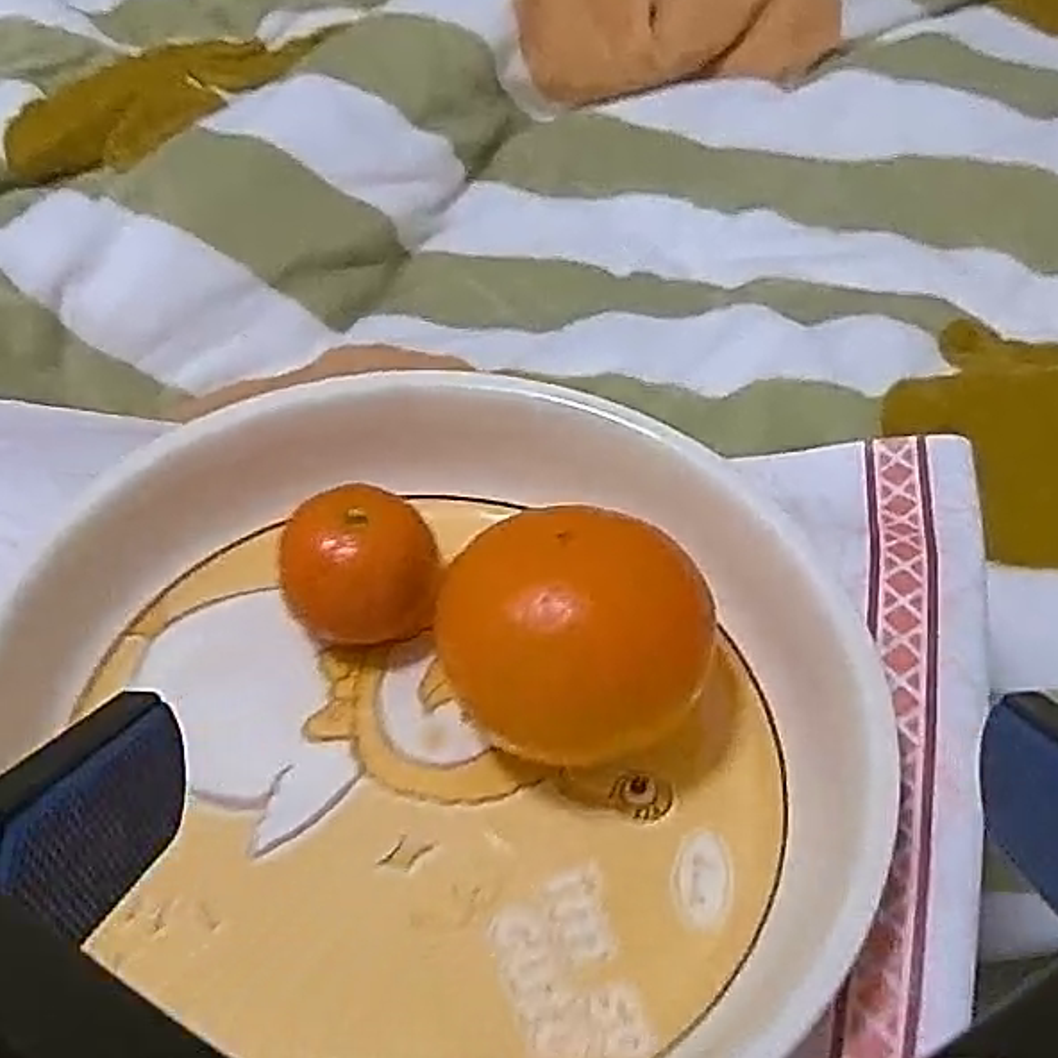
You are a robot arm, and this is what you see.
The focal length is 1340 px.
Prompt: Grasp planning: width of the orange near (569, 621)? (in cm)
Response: approx. 6 centimetres

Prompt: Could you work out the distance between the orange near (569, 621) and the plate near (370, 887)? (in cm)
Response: approx. 7 centimetres

